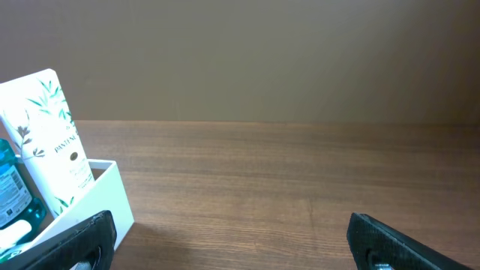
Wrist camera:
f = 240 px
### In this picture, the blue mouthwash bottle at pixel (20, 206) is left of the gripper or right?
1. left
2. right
1.

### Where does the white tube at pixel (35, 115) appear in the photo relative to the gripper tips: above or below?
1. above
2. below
1.

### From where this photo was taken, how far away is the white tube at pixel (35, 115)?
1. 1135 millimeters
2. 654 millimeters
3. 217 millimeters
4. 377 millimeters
3.

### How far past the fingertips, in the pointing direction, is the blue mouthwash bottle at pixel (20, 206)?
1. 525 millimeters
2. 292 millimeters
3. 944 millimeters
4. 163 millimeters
4.

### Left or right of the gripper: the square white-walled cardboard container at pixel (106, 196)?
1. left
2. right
1.

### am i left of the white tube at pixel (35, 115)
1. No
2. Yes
1.

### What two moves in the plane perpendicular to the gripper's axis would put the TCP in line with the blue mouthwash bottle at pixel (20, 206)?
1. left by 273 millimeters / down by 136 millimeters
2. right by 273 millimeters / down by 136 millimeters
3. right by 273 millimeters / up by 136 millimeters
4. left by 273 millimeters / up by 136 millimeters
1.

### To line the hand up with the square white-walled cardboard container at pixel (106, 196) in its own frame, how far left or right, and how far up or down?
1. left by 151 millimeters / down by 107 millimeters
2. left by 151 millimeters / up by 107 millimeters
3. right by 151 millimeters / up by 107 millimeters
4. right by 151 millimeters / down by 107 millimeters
1.

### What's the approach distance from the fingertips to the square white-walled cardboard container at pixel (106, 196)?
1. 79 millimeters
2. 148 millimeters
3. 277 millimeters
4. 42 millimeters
2.

